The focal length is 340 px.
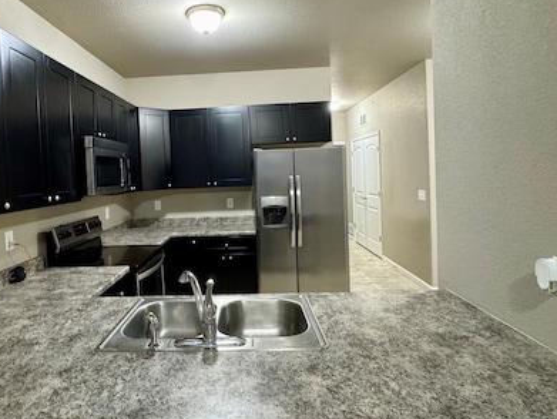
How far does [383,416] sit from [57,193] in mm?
1866

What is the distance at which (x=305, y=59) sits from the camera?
358 cm

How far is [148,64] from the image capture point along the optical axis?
3315 mm

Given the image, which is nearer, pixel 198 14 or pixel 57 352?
pixel 57 352

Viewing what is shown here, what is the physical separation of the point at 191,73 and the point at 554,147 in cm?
349

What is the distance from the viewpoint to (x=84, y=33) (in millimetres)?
2460

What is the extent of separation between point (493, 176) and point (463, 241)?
31cm

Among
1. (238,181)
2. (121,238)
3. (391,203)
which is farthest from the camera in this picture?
(391,203)

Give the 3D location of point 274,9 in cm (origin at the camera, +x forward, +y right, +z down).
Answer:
(239, -5, -145)

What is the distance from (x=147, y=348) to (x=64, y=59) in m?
2.47

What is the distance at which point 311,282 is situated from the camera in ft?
11.0

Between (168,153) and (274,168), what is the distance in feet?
4.28

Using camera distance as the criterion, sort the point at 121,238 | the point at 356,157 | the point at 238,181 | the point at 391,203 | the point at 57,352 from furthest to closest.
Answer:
the point at 356,157, the point at 391,203, the point at 238,181, the point at 121,238, the point at 57,352

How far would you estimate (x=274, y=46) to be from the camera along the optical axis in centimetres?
312

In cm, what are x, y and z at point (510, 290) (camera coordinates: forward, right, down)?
(130, 75, 26)

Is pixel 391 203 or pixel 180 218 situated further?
pixel 391 203

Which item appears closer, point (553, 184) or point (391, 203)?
point (553, 184)

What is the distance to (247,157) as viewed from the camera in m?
3.79

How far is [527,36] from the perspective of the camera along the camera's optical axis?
1.14m

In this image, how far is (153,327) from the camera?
1179 mm

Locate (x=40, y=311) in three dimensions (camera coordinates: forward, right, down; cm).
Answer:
(138, -105, 44)

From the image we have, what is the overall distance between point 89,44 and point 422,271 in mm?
4467

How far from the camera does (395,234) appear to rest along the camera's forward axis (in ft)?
17.7
